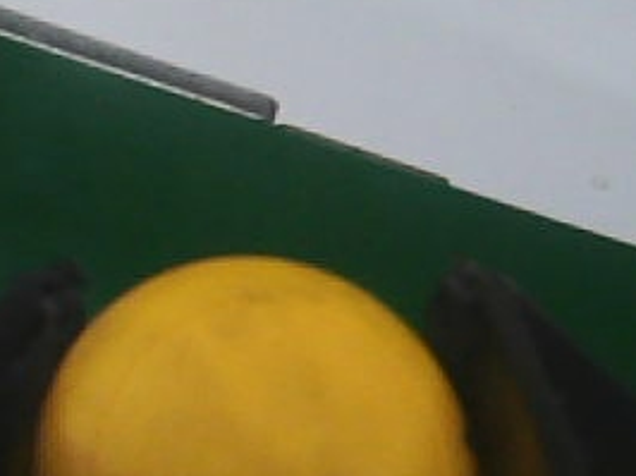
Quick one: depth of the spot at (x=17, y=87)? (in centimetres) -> The camera is 18.9 centimetres from the spot at (x=17, y=87).
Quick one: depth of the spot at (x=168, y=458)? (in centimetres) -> The camera is 9.8 centimetres from the spot at (x=168, y=458).
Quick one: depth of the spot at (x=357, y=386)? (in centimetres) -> The camera is 10.2 centimetres from the spot at (x=357, y=386).
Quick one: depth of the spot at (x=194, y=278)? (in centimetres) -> The camera is 11.0 centimetres from the spot at (x=194, y=278).
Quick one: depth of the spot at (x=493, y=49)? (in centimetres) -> The camera is 30.0 centimetres from the spot at (x=493, y=49).
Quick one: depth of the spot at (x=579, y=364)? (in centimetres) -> The camera is 10.2 centimetres from the spot at (x=579, y=364).
